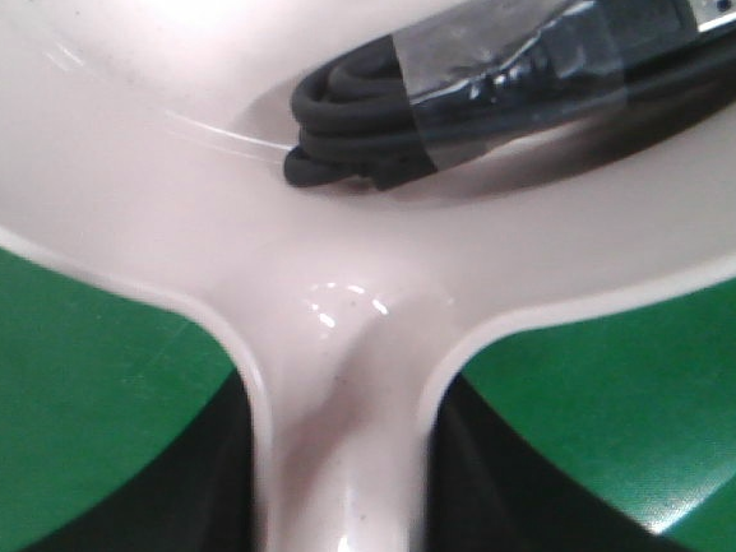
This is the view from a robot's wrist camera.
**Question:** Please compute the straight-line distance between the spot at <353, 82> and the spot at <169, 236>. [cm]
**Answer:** 4.8

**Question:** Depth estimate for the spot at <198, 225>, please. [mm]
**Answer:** 128

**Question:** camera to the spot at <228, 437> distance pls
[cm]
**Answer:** 8.5

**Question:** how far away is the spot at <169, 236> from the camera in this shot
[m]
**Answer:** 0.122

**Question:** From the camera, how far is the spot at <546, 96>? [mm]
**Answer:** 110

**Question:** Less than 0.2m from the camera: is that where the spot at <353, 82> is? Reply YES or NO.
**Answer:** YES.

